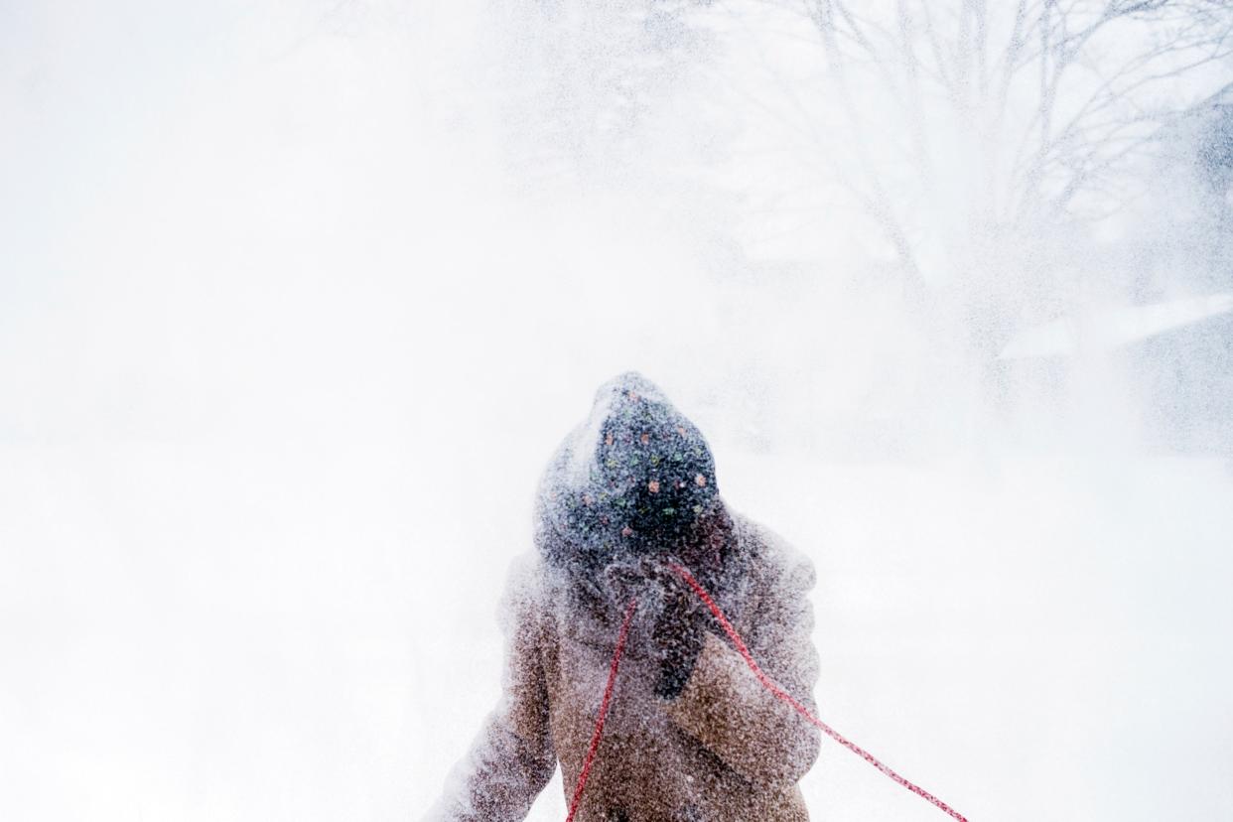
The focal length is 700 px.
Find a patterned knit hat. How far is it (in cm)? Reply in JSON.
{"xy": [625, 479], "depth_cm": 94.8}
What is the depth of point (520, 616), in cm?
116.1
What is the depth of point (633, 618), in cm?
99.2
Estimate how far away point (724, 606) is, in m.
0.987
